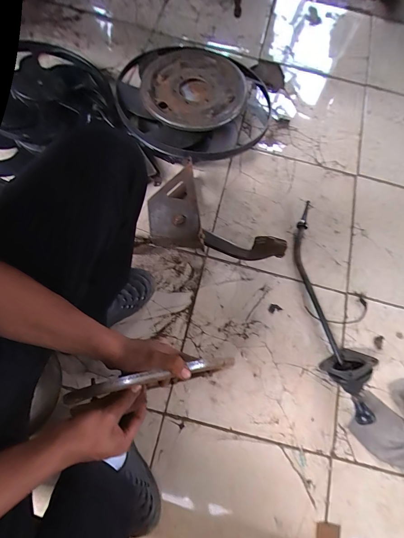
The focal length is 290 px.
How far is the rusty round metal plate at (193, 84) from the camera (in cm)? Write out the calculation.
Edge pixels: (139, 89), (247, 89)
True size ≈ 30.0 cm
Size in pixels = 247 − 139 = 108 px
Depth = focal length × true size ÷ size in pixels = 290 × 30.0 ÷ 108 = 80.6 cm
